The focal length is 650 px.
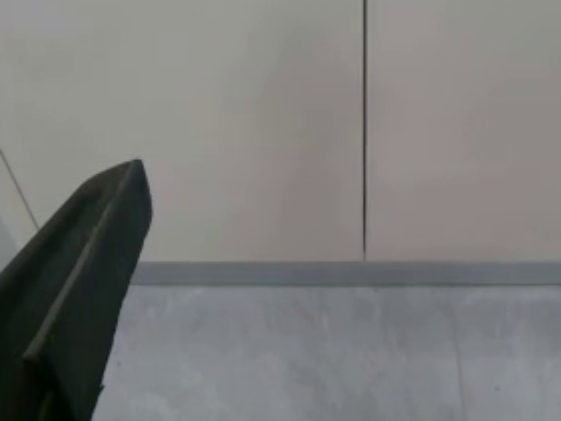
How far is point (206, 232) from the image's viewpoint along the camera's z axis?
2.832ft

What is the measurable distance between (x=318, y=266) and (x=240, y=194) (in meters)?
0.217

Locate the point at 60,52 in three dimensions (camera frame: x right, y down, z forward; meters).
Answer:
(-0.221, -0.160, 0.684)

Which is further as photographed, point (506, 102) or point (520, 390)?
point (520, 390)

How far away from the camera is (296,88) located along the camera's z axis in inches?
27.35

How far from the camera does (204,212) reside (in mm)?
837

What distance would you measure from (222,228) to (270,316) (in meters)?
0.193

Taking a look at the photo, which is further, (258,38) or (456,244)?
(456,244)

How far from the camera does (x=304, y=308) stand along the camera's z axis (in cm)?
98.7

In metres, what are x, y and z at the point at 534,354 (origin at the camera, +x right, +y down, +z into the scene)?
(0.357, 0.203, 0.885)

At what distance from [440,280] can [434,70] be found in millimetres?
412

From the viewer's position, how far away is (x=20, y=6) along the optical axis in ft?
2.138

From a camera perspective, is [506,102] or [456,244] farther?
[456,244]

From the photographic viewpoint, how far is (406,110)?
0.705m

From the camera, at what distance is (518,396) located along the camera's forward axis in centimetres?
84.5

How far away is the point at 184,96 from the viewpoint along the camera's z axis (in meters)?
0.713

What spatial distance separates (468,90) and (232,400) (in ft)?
1.680

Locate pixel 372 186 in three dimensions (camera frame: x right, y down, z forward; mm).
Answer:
(113, -29, 790)

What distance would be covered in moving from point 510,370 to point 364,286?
9.76 inches

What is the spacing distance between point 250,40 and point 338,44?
88 mm

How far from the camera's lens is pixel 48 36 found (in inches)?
26.47
